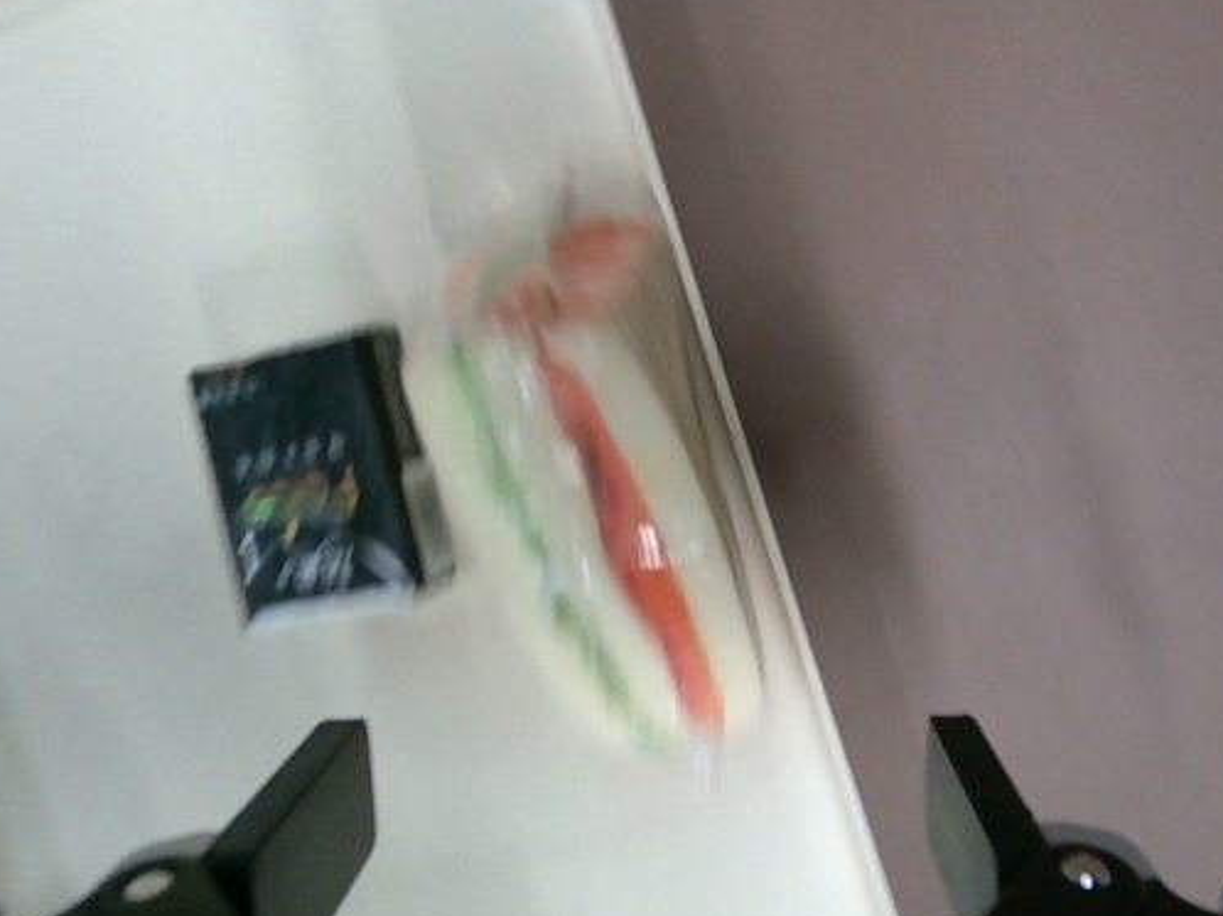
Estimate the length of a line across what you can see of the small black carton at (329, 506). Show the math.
Physical span ~ 6.9 cm
Endpoints: (291, 351), (353, 601)
Apparent span = sqrt((353 - 291)**2 + (601 - 351)**2) = 258 px
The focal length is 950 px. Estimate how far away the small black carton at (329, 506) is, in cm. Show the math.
Depth = focal length * physical span / apparent span = 950 * 6.9 / 258 = 25.4 cm
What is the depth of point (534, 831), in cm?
27.5
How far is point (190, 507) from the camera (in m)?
0.285
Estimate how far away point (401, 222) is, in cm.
27.5
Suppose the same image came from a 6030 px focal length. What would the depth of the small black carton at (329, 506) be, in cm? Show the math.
Depth = focal length * physical span / apparent span = 6030 * 6.9 / 258 = 161.3 cm
